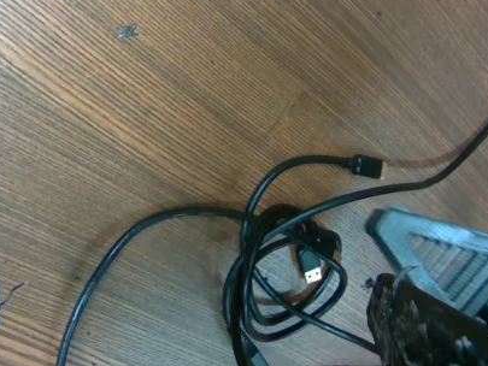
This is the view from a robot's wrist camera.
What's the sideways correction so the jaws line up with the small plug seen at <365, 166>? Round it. Close to 13 cm right.
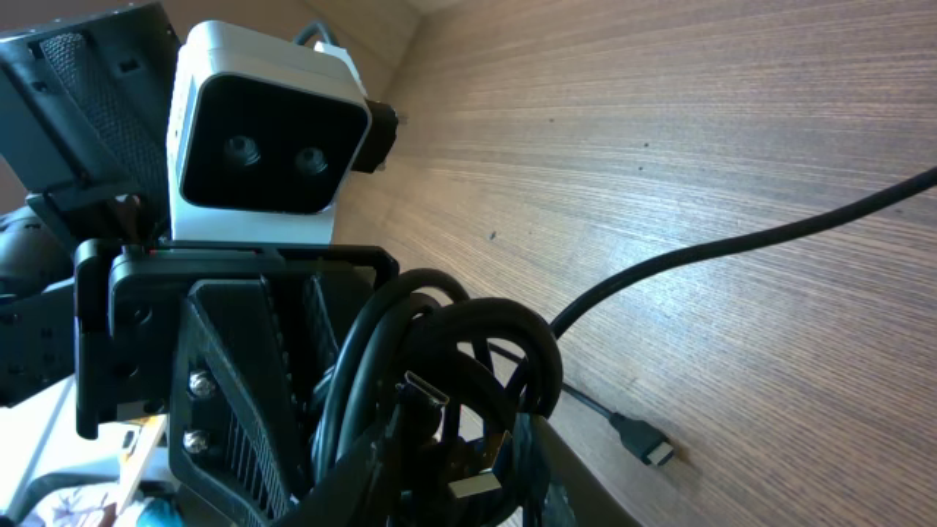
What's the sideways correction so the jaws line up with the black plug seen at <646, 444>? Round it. Close to 11 cm right.
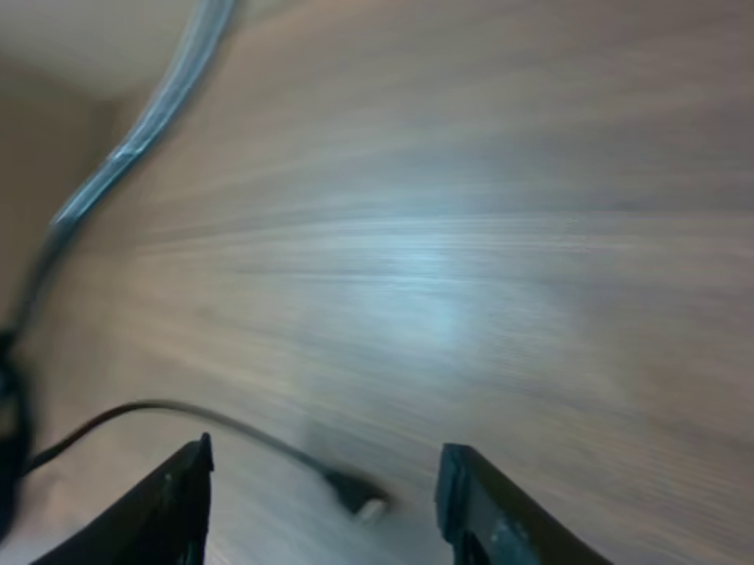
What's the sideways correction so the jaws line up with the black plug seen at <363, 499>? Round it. Close to 2 cm right.
